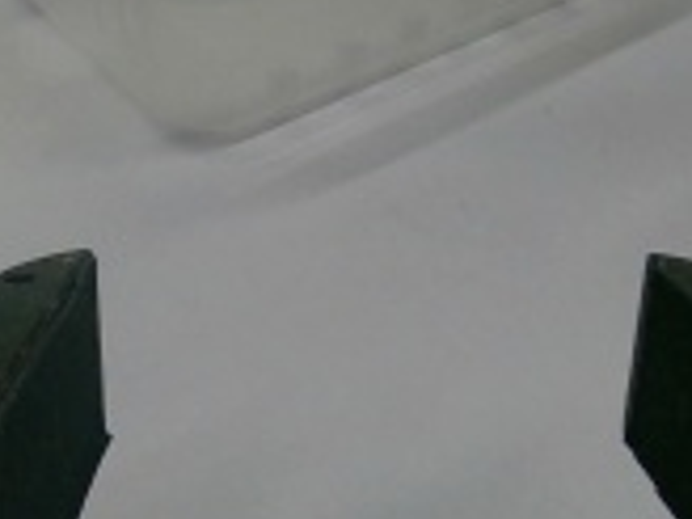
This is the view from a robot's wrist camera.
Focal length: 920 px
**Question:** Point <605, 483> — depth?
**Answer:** 19 cm

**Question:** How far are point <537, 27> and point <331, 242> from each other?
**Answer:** 13 cm

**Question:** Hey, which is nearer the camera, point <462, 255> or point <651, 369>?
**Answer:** Point <651, 369>

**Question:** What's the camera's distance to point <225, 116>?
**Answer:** 26 cm

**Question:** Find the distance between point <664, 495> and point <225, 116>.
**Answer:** 18 cm

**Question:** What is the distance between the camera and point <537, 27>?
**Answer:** 32 cm

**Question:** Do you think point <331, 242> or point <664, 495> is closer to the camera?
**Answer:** Point <664, 495>

